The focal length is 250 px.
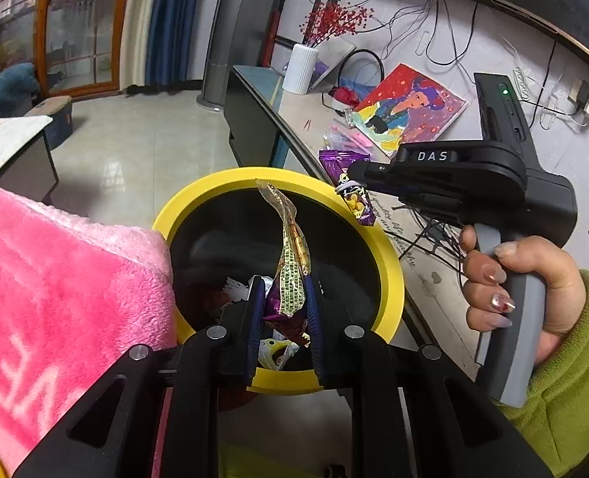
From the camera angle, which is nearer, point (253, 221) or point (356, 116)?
point (253, 221)

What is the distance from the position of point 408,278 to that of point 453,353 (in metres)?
0.150

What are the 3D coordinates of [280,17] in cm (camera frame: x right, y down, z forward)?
(-7.7, -151.4, 124.4)

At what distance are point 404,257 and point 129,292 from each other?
0.407 m

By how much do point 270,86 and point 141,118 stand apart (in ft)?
3.192

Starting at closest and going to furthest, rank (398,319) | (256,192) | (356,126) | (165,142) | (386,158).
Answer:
(398,319)
(256,192)
(386,158)
(356,126)
(165,142)

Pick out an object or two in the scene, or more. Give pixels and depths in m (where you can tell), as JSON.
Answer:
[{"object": "pink blanket", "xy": [34, 284]}, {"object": "small table", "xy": [13, 140]}, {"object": "yellow-and-clear snack wrapper", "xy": [293, 263]}, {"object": "purple wrapper", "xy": [354, 201], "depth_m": 0.206}]

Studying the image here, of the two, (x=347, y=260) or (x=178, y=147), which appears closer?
(x=347, y=260)

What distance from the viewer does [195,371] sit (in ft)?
0.201

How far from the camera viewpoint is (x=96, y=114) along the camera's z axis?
1179 millimetres

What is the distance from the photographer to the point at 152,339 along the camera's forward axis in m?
0.125

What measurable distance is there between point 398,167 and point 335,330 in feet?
0.371

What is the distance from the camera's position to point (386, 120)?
0.677 meters

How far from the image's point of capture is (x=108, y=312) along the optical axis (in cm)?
11.6

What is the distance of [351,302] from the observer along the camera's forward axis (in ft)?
1.132

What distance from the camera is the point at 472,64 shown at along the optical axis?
0.451 meters

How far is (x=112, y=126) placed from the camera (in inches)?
44.43

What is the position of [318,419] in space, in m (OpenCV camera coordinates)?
(0.074, 0.514, 0.586)
